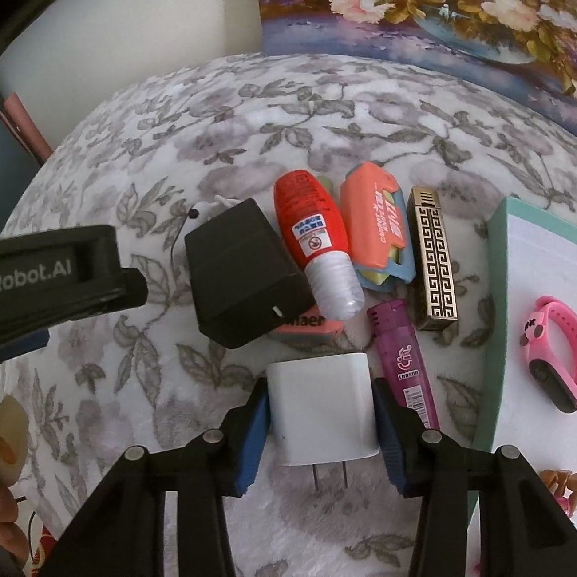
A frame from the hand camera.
Would the black charger make it through a 2 centimetres-wide passage?
No.
How far would I have to move to get from the teal-rimmed white tray at <491, 337> to the black charger at <243, 270> in a straight line (centimeters)?
About 12.0 centimetres.
Where along the depth axis is the purple lighter at <402, 355>, counting from the camera (centimeters)?
About 11.8 centimetres.
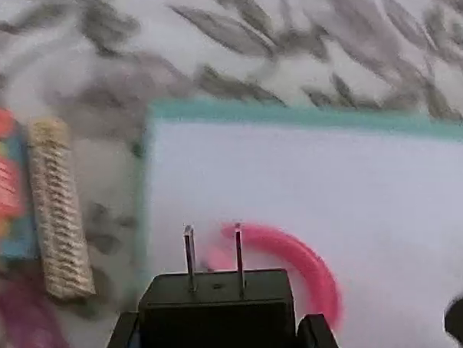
Would the woven clip make it through a 4 centimetres-wide passage?
Yes.
Where along the depth axis is the woven clip, counting from the camera (centimeters)?
About 18.5 centimetres.
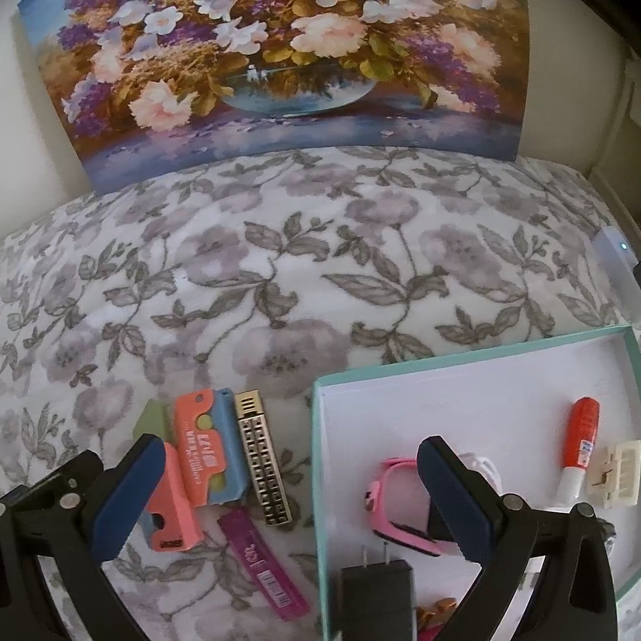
Would the harmonica make it through a 4 centimetres-wide passage?
Yes.
Where along the depth axis is the black plug, counting from the camera (centimeters)?
About 11.3 centimetres.
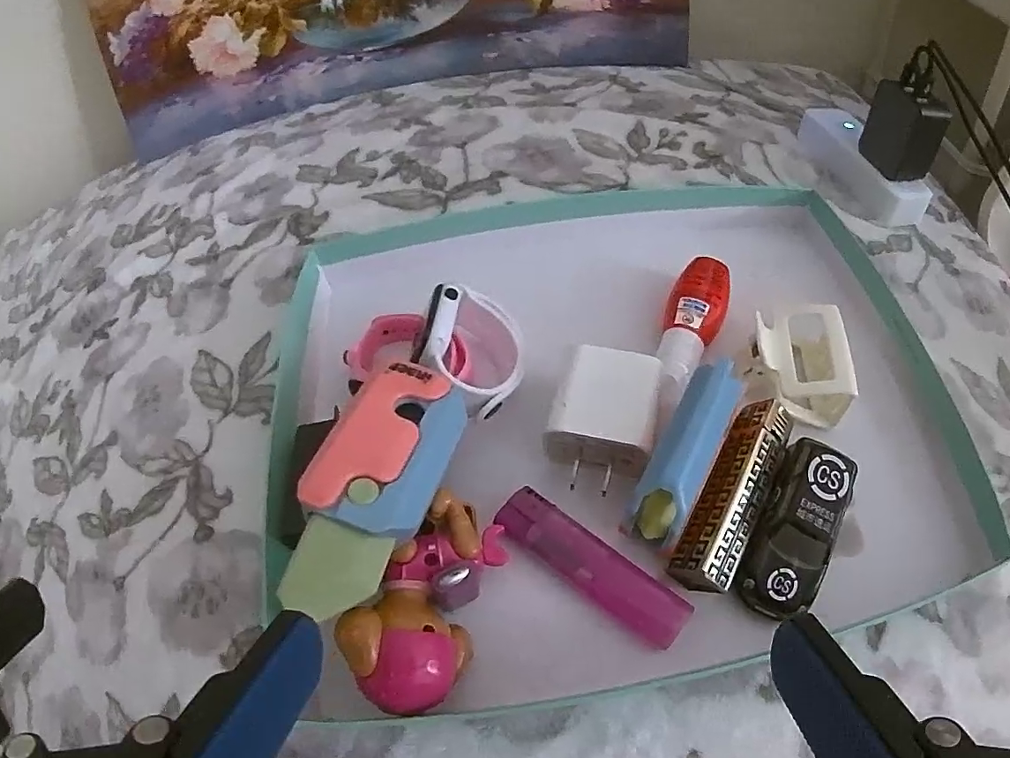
Would the purple lighter make it through a 4 centimetres-wide passage?
Yes.
Where along the depth axis is the teal-rimmed tray, counting from the camera (centimeters)?
About 24.2 centimetres.
